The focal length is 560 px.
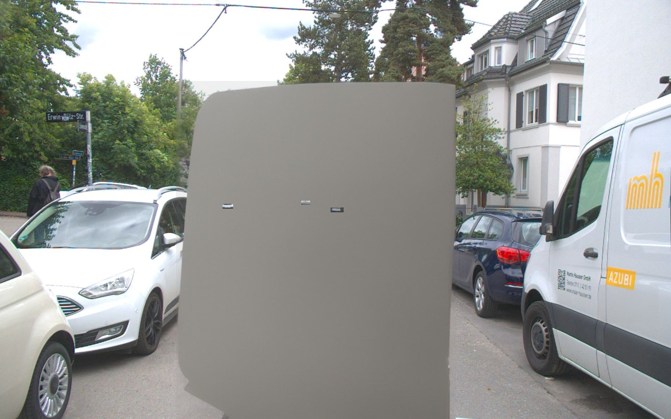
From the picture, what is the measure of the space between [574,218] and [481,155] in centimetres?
2277

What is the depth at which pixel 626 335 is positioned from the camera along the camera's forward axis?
386cm

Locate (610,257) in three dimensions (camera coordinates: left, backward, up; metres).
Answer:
(-1.99, -4.17, -0.36)

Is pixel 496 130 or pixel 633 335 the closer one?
pixel 633 335

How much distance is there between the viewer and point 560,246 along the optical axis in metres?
5.09

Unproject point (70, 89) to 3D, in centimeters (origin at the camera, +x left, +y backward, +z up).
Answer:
(1264, -2636, 519)

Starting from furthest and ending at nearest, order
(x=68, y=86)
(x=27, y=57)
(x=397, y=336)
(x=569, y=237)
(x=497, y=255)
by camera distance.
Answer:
1. (x=68, y=86)
2. (x=27, y=57)
3. (x=497, y=255)
4. (x=397, y=336)
5. (x=569, y=237)

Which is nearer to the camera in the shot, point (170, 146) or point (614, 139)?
point (614, 139)

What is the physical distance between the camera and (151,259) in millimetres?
5938

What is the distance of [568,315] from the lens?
4.83 meters

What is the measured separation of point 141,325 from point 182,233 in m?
1.86

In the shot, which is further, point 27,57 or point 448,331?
point 27,57

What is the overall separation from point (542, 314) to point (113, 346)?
408 centimetres

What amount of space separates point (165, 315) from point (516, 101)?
27562 mm

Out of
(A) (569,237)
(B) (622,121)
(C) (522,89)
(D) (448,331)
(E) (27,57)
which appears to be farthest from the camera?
(C) (522,89)

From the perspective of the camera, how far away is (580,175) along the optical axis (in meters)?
4.94

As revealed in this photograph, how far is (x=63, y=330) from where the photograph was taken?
3950 millimetres

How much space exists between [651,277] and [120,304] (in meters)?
4.36

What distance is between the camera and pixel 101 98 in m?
27.1

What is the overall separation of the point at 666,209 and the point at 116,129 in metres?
26.7

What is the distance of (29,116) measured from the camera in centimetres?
995

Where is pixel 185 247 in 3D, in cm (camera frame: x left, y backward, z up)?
(195, -708, -50)

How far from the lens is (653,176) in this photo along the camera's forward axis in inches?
145
